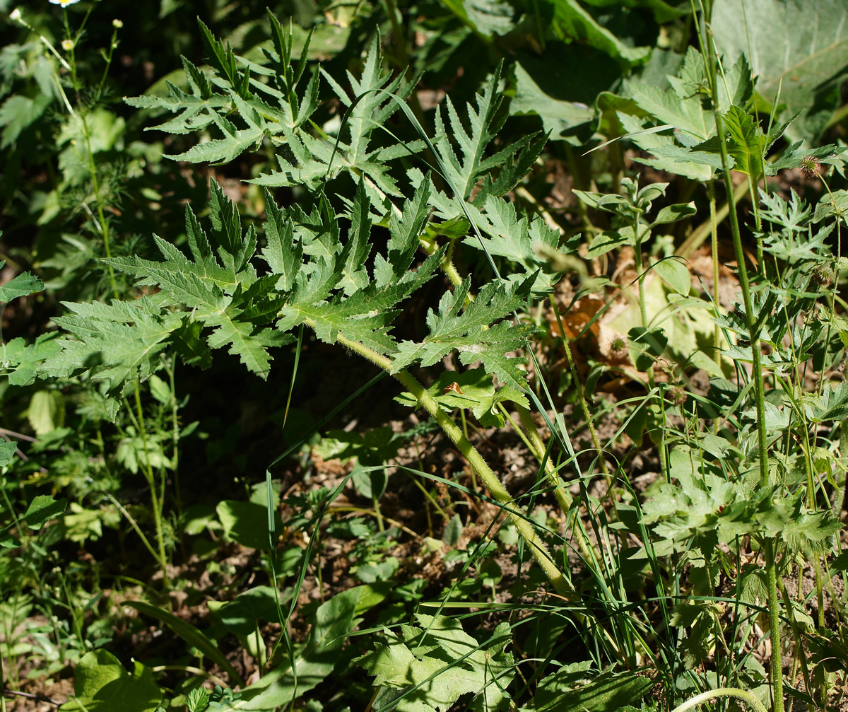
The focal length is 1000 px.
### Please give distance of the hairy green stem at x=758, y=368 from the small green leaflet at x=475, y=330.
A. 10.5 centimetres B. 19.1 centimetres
B

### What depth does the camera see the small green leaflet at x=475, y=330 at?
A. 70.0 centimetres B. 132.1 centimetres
A

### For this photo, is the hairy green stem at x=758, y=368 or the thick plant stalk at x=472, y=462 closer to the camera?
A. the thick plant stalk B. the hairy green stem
B

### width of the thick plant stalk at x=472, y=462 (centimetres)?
0.9 centimetres.

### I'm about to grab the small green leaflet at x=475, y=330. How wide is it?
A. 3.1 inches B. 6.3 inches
A

